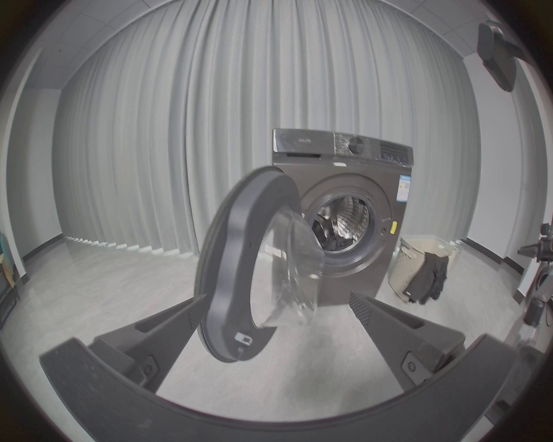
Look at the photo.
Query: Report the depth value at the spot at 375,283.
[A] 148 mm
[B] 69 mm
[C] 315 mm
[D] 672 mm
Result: D
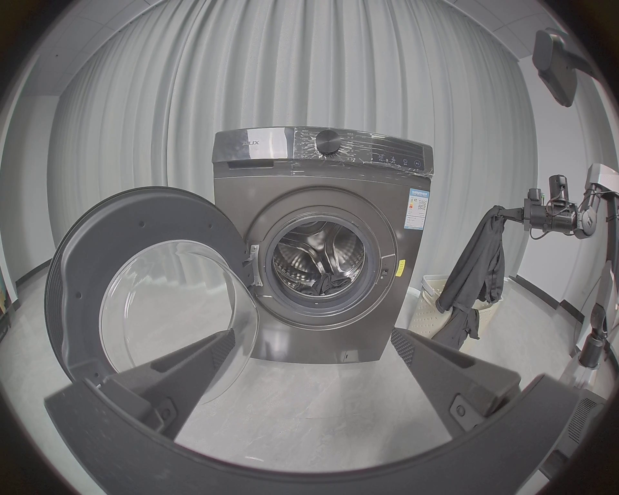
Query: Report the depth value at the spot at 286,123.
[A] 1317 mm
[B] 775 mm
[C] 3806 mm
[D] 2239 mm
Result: B
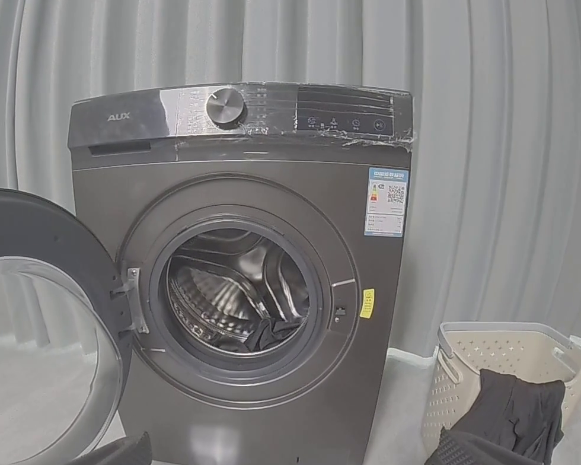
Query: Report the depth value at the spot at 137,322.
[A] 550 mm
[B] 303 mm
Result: A
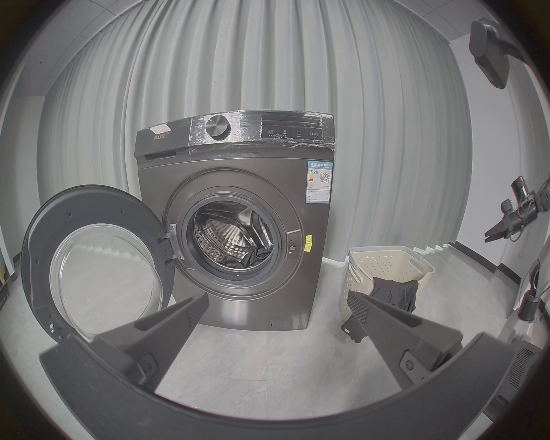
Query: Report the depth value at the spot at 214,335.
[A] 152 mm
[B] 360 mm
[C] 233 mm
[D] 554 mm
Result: D
